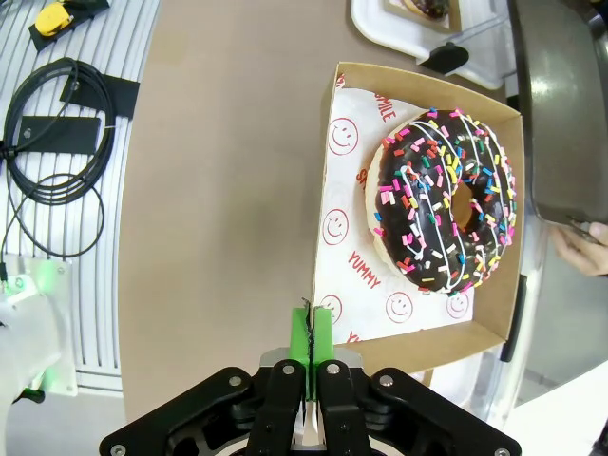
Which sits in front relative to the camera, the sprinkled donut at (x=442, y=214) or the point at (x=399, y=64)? the sprinkled donut at (x=442, y=214)
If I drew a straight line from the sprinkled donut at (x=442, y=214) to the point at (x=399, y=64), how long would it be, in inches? 15.2 in
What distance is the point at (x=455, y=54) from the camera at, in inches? 16.4 in
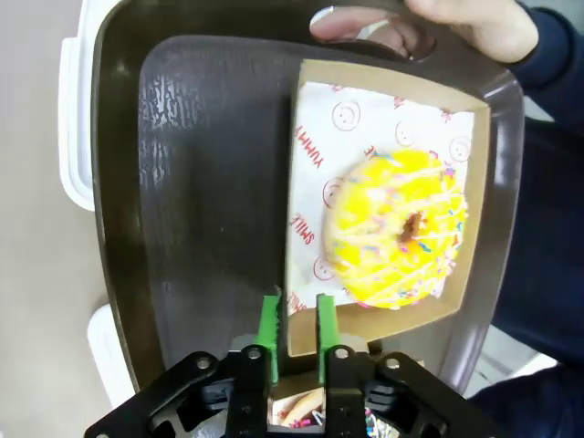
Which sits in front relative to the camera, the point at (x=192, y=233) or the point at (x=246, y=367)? the point at (x=246, y=367)
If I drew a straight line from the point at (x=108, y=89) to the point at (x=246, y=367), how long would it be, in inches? 4.9 in
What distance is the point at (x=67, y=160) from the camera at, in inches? 10.7 in
